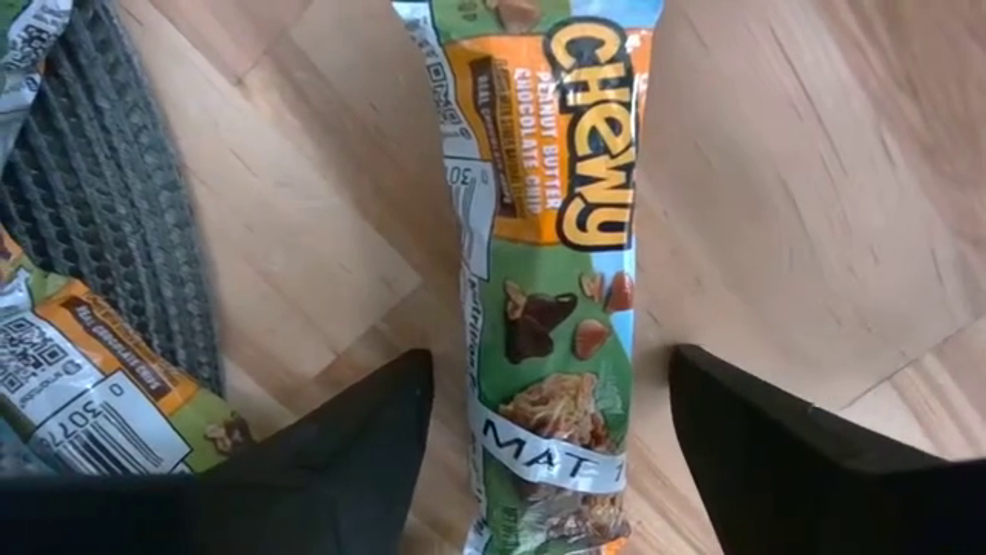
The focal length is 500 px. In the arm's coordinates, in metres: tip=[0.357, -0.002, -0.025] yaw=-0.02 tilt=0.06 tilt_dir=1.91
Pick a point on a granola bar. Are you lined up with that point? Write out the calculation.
Granola bar: at (549, 278)
Where the gripper would land: (548, 363)
Gap right in the picture ≈ -0.003 m
Gap up in the picture ≈ 0.029 m
Picture right, in the arm's axes = (cos(yaw), sin(yaw)) = (cos(-0.02), sin(-0.02)) = (1.000, -0.020)
Picture up, in the arm's axes = (-sin(yaw), cos(yaw)) = (0.020, 1.000)
Move = gap right × picture right + gap up × picture up = -0.003 × (1.000, -0.020) + 0.029 × (0.020, 1.000) = (-0.002, 0.029) m
New position = tip + move = (0.357, -0.002) + (-0.002, 0.029) = (0.355, 0.027) m
Length of the move = √((-0.002)² + 0.029²) = 0.029 m
Lined up (within 0.02 m)? 0.029 ≥ 0.02, so no
